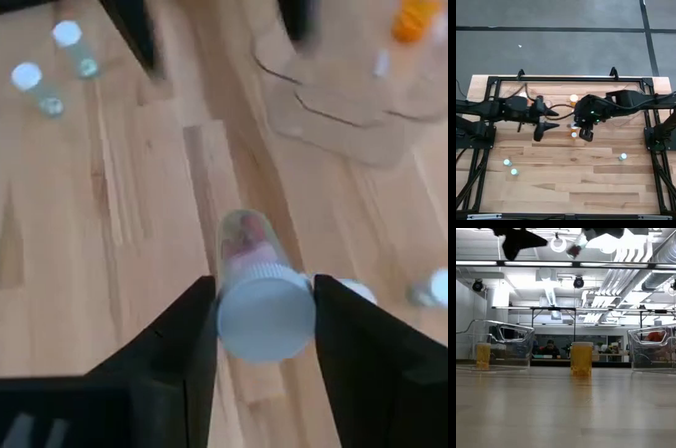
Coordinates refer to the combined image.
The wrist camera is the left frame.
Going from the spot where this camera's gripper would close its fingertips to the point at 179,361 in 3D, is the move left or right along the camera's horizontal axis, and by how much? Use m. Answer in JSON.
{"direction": "left", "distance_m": 0.019}

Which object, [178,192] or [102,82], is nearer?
[178,192]

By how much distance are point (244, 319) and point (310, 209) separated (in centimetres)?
30.3

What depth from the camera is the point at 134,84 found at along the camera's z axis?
0.45m

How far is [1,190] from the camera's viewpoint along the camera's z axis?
427mm

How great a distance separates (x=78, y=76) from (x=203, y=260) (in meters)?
0.26

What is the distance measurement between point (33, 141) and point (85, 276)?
0.17 m

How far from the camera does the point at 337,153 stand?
401 millimetres

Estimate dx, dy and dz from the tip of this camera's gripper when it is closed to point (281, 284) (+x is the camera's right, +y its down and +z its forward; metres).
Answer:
(0.001, -0.004, -0.013)

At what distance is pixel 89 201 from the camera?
1.358ft

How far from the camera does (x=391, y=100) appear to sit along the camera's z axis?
413mm

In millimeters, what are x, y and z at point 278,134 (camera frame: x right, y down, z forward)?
(56, -93, 415)

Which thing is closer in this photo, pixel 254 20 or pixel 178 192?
pixel 178 192

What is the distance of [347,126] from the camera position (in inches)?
16.09

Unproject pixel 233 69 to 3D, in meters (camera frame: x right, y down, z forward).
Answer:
(0.011, -0.172, 0.444)

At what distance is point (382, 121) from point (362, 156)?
4.6 cm

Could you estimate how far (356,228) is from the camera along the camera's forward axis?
37.9cm

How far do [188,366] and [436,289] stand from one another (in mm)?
291

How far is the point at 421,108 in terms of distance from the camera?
1.337ft

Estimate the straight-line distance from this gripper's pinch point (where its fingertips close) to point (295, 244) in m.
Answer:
0.28

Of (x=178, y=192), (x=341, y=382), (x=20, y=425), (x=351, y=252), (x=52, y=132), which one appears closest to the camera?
(x=20, y=425)

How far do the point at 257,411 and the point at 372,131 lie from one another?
28.9cm

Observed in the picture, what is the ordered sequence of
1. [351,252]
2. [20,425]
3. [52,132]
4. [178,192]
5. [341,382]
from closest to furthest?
[20,425] → [341,382] → [351,252] → [178,192] → [52,132]

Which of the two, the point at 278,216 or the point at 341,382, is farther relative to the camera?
the point at 278,216

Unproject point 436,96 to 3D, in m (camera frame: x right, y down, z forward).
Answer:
(0.220, -0.133, 0.410)

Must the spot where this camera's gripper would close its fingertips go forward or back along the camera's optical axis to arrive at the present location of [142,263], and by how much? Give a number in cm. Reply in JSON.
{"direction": "forward", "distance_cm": 28.1}

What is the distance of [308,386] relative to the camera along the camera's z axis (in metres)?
0.34
